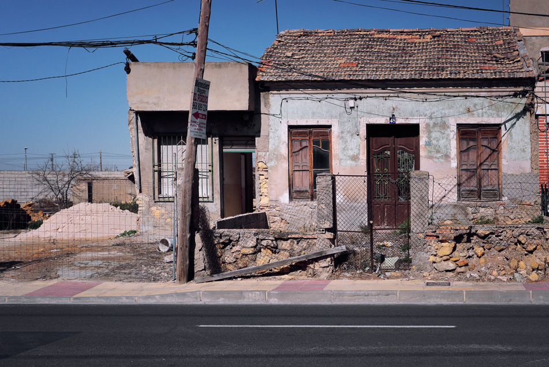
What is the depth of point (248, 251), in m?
10.125
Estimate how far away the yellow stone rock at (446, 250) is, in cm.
942.2
